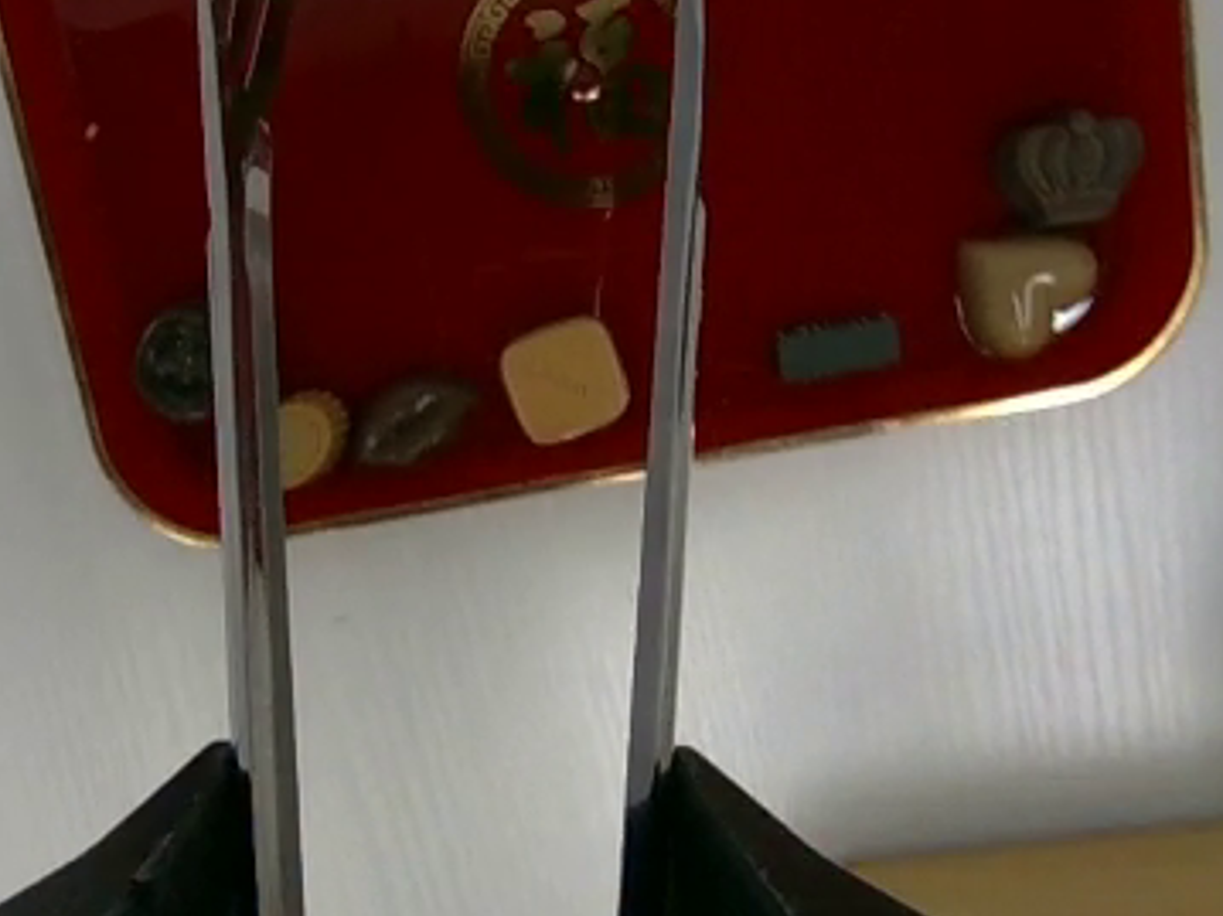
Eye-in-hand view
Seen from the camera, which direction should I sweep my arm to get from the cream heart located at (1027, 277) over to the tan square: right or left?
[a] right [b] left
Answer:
[b]
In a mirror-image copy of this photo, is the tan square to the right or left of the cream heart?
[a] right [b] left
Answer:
[a]
